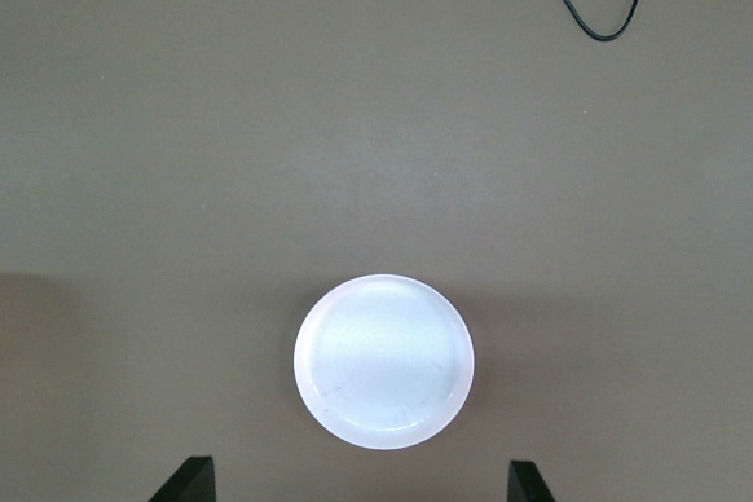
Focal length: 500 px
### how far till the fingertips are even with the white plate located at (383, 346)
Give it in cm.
36.4

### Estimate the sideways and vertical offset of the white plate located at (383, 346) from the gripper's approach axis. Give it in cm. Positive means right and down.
(-0.2, 4.1)

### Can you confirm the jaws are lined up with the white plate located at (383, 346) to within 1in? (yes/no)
no

